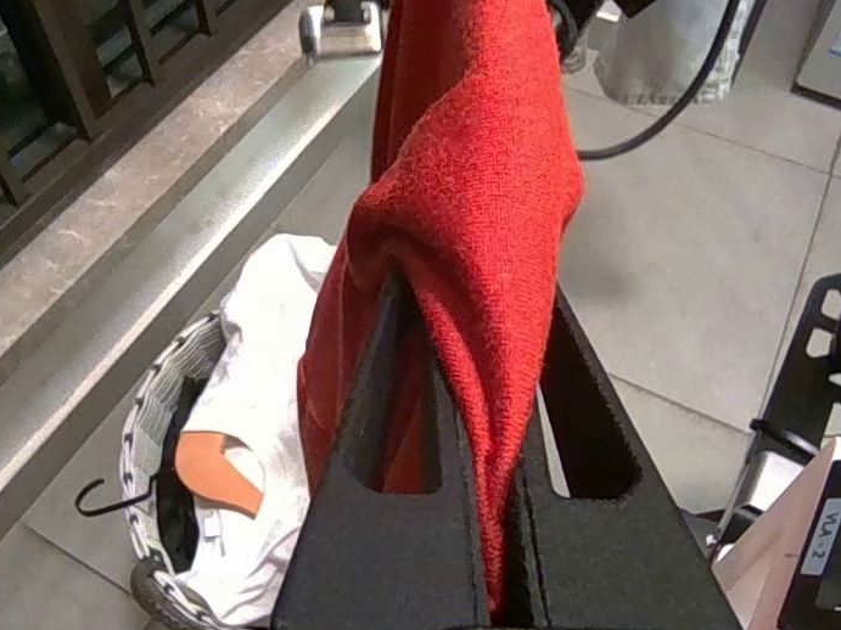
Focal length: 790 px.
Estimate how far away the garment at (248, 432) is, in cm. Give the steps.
Actual size ≈ 39.7 cm
Endpoints: (230, 624), (268, 240)
Size in pixels = √((268 − 230)² + (624 − 240)²) = 386 px
Distance = focal length × actual size ÷ size in pixels = 790 × 39.7 ÷ 386 = 81.3 cm
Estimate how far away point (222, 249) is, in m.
1.28
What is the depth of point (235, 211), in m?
1.29
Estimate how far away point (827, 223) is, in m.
1.41
